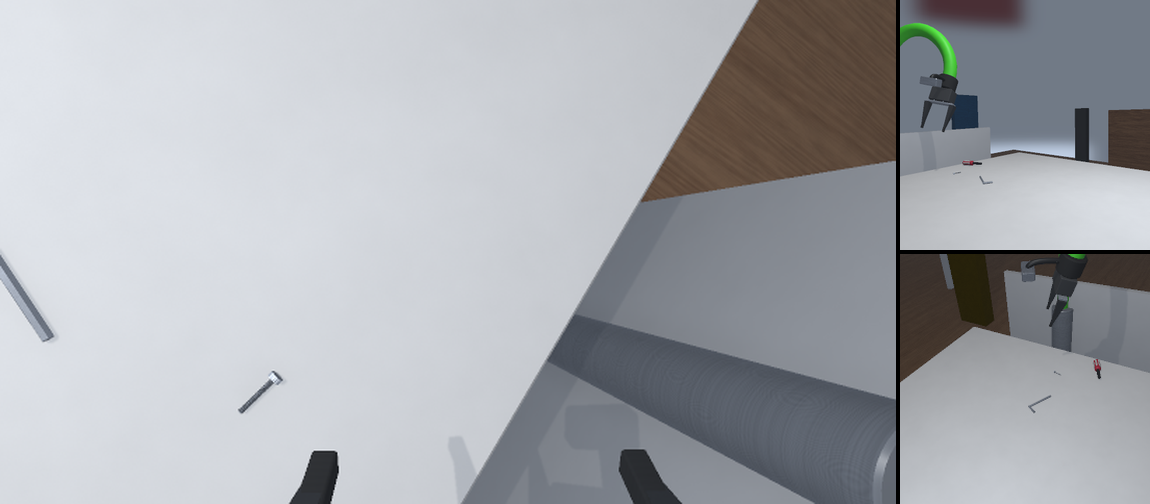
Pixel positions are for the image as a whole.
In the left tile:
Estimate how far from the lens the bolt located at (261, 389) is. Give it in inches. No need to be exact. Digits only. 11
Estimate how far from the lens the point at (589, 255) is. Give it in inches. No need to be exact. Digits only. 12
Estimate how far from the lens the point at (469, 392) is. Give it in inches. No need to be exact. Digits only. 12
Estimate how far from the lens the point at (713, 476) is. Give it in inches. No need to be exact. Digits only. 19
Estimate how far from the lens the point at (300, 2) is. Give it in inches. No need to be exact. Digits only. 11
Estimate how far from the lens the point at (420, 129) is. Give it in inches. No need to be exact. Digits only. 11
